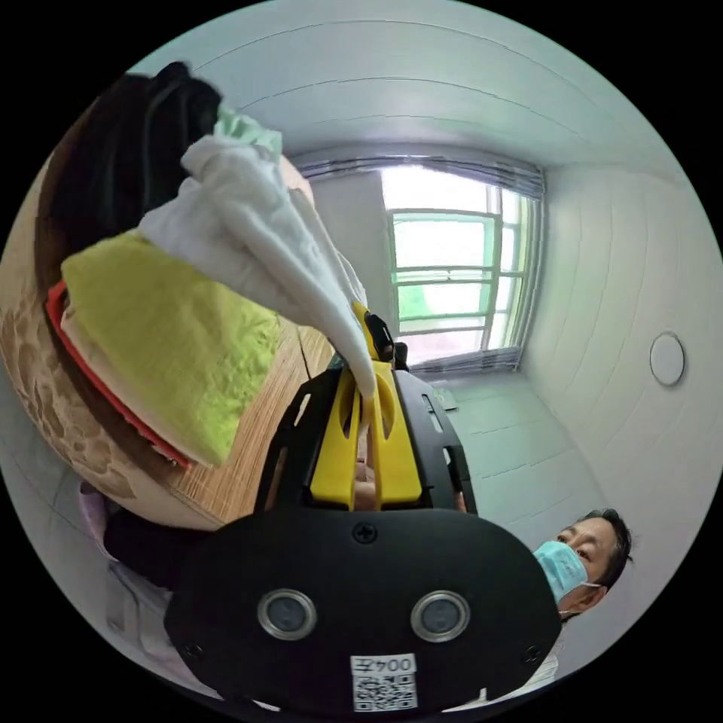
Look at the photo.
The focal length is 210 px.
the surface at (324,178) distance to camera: 217 cm.
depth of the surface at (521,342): 362 cm.
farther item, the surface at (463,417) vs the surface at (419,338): The surface at (419,338).
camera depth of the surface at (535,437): 264 cm.
